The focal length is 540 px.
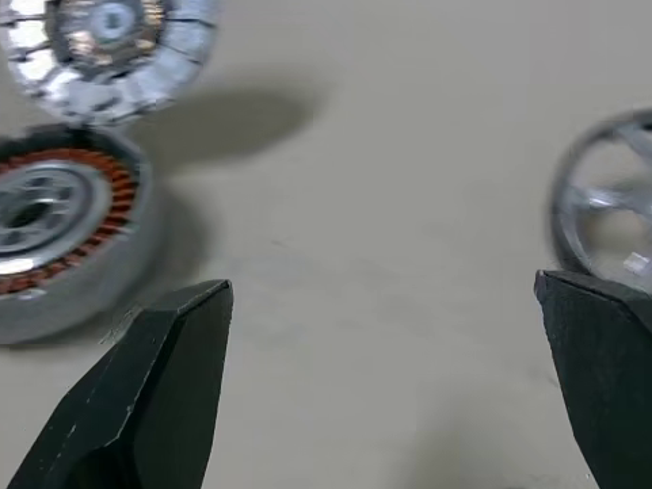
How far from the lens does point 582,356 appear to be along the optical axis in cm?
8.7

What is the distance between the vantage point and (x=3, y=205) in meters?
0.189

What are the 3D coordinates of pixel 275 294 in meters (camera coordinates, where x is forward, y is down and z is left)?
(0.184, 0.018, 0.017)

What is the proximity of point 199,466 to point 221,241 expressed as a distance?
0.415 ft

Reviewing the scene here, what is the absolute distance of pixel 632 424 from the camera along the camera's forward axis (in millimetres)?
73

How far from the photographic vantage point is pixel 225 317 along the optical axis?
0.323ft

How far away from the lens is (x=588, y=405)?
84mm

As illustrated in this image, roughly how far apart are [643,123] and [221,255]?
0.157 m

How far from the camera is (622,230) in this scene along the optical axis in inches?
7.32

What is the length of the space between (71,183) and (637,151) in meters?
0.204

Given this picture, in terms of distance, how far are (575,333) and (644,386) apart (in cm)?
1.9

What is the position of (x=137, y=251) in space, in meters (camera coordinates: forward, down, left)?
(0.182, 0.003, 0.064)

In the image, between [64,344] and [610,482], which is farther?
[64,344]

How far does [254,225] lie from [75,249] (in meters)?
0.063

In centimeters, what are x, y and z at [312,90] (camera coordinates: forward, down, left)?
(25.6, -7.4, 0.6)

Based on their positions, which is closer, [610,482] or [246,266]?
[610,482]

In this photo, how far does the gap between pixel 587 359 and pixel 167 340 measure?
65 mm

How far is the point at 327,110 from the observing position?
246mm

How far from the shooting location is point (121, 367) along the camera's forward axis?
67mm

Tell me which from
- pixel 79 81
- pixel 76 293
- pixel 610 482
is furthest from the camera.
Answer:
pixel 79 81

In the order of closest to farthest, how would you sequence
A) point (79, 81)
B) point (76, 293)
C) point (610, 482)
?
point (610, 482), point (76, 293), point (79, 81)

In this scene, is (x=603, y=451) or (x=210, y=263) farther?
(x=210, y=263)

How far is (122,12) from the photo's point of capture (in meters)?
0.220
